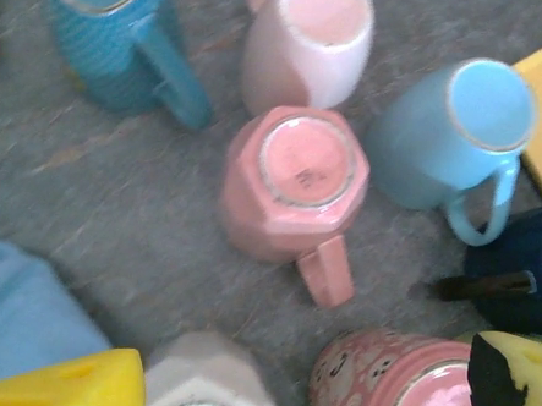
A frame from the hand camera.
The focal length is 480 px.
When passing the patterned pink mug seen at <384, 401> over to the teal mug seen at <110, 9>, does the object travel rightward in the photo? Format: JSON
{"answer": "no"}
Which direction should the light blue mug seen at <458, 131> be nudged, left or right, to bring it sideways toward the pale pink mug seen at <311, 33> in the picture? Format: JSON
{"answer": "left"}
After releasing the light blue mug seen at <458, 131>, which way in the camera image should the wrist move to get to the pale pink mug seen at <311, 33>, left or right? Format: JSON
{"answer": "left"}
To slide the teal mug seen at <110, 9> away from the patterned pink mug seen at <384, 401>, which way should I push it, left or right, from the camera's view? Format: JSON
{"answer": "left"}
